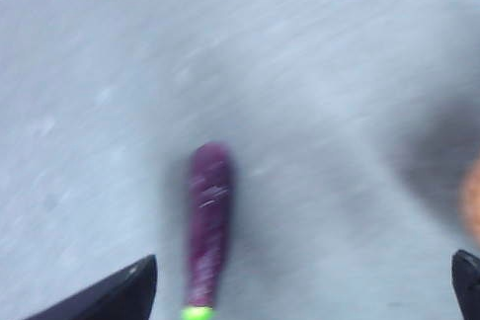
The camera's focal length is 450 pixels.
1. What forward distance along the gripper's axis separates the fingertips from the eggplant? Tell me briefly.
About 22.8 cm.
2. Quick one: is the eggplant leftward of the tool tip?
Yes
